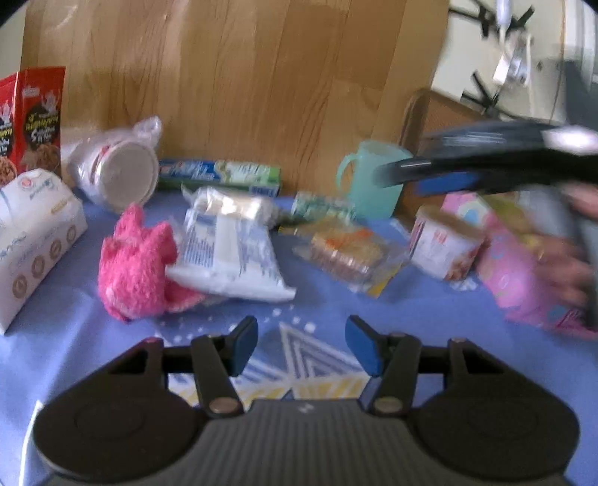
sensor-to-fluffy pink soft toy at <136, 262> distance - 13.4 cm
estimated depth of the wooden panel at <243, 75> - 33.9 cm
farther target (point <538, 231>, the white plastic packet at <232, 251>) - point <538, 231>
